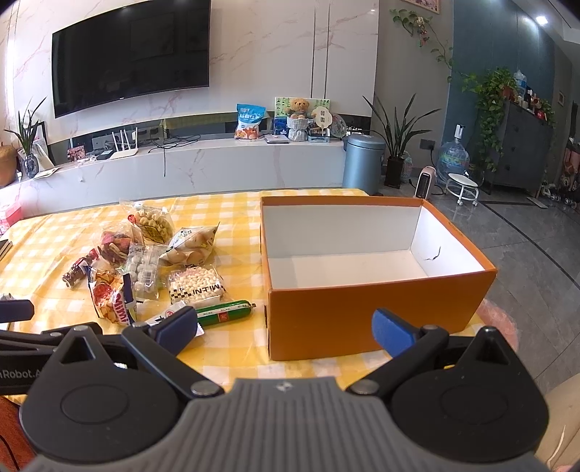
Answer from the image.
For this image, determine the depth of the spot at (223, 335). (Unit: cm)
~33cm.
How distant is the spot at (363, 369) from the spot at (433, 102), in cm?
~230cm.
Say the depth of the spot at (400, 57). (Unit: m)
~1.56m.
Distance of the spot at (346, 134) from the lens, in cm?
~176cm.
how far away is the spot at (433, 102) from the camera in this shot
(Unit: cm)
~178cm.
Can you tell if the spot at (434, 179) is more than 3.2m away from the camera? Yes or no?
No.
